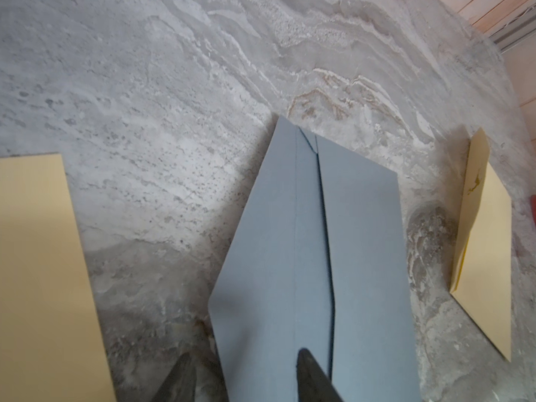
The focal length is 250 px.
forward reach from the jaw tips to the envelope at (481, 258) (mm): 153
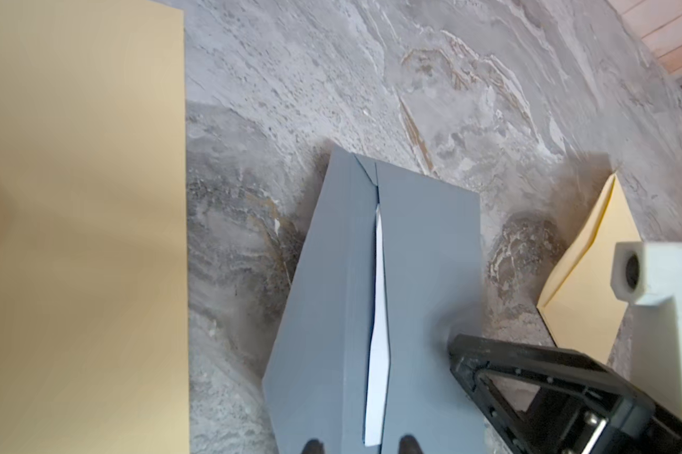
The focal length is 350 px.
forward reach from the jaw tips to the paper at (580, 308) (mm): 203
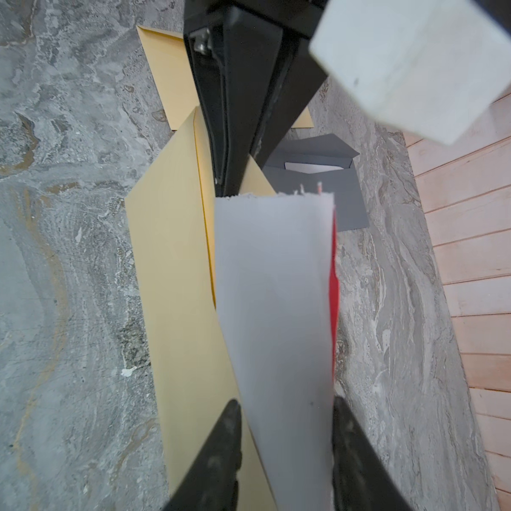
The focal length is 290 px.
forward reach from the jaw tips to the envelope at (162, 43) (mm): 311
